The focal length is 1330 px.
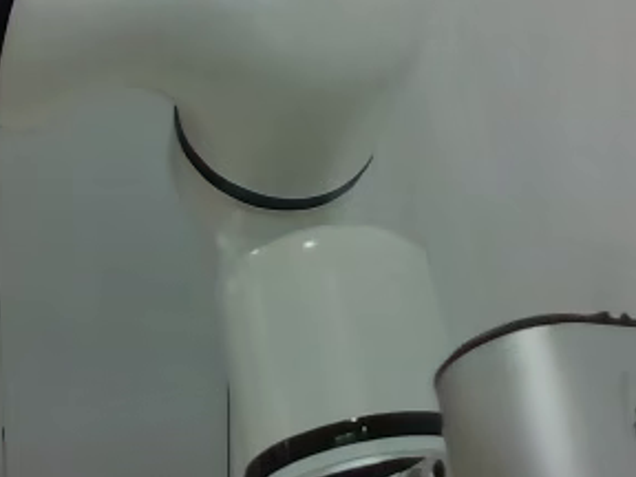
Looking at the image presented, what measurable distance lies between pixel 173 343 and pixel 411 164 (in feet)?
2.12

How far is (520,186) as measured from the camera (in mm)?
1275

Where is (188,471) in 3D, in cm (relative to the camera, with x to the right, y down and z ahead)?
(-19.7, 35.6, 201.6)

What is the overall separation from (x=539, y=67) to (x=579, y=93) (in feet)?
0.23

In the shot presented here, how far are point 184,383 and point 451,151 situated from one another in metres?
0.76

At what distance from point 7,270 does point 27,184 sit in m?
0.13

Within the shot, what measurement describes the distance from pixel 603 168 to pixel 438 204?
0.29m

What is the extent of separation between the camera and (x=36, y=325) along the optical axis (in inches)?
75.58

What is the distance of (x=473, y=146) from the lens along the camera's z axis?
1.35 metres

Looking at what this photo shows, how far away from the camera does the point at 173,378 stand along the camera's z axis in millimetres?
1993

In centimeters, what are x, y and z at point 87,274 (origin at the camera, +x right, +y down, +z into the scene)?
(-33.7, 5.2, 193.5)

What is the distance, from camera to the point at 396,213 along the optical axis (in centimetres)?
151.3

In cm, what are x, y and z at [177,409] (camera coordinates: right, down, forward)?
(-21.1, 25.9, 199.9)

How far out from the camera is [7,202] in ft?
6.20

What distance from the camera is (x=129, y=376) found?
196.9cm

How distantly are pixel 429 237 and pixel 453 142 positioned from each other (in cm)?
11.1

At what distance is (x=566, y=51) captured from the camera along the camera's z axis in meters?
1.21

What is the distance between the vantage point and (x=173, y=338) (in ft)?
6.52
